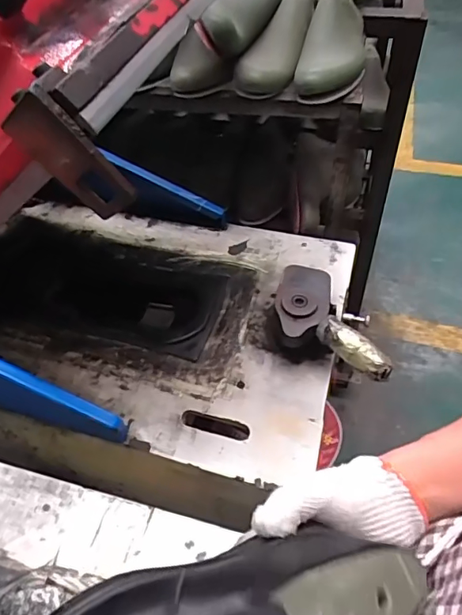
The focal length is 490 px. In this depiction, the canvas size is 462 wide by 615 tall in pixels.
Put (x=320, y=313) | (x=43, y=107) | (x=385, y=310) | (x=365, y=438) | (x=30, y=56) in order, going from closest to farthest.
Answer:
(x=43, y=107), (x=30, y=56), (x=320, y=313), (x=365, y=438), (x=385, y=310)

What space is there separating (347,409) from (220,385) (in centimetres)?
103.7

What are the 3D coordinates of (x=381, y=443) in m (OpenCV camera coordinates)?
(0.438, 0.390, 1.502)

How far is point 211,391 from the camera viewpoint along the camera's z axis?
613 mm

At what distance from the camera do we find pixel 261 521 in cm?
35.7

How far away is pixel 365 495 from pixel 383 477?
23mm

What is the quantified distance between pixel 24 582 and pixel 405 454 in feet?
1.228

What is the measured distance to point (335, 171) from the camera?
760mm

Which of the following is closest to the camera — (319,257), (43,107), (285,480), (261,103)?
(43,107)

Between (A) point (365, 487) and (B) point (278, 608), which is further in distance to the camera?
(A) point (365, 487)

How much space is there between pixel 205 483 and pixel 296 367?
0.174m

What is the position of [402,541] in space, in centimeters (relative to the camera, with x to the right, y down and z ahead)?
(12.8, 17.5, 39.5)

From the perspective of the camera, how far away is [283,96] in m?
0.691

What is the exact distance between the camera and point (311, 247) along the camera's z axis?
2.542 feet

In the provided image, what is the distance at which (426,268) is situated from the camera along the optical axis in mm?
1930

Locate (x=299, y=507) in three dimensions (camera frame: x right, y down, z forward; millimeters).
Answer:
(48, 140, 366)

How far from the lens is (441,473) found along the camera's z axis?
0.402 m

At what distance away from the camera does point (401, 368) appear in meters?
1.646

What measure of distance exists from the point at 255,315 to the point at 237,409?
0.470 feet

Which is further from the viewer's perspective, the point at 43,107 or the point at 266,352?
the point at 266,352

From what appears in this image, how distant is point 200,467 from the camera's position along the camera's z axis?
1.816 feet

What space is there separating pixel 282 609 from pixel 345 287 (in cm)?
50.7
